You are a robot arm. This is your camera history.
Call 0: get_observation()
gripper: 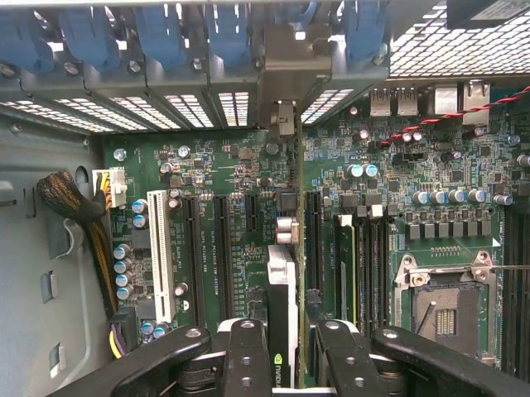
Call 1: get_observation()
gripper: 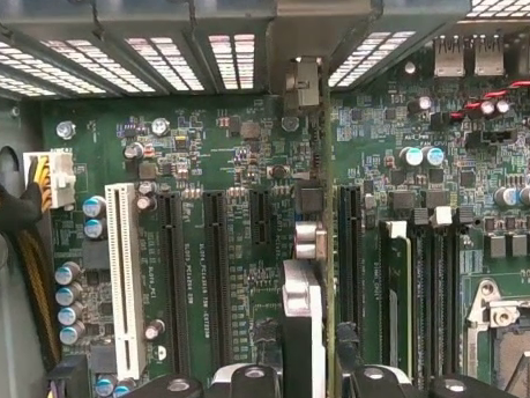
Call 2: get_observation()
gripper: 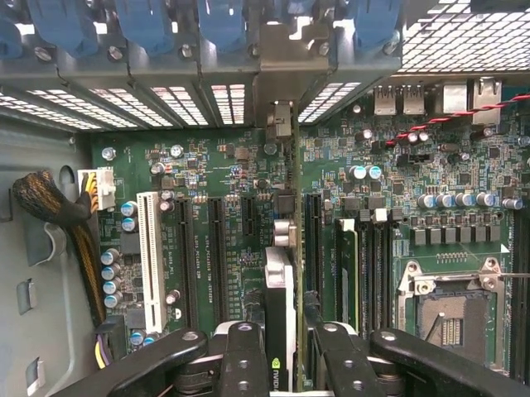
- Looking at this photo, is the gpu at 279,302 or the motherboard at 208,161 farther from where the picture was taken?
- The motherboard.
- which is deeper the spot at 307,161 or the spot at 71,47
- The spot at 307,161.
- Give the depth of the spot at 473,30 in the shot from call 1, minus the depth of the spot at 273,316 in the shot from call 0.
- 51 millimetres.
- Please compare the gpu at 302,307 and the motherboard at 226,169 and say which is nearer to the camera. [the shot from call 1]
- The gpu.
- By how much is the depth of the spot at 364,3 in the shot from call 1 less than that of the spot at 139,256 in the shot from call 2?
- 108 millimetres.
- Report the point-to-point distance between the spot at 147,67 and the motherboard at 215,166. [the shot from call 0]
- About 114 millimetres.
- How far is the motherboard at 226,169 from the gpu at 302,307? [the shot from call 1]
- About 93 millimetres.
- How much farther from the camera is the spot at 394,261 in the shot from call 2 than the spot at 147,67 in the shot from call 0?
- 111 millimetres.
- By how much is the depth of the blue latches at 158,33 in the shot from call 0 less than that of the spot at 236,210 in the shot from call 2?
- 117 millimetres.
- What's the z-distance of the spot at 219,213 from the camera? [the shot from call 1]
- About 208 millimetres.
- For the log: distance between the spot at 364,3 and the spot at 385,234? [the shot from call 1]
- About 126 millimetres.
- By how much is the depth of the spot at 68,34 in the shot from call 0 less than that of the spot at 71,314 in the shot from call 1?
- 114 millimetres.
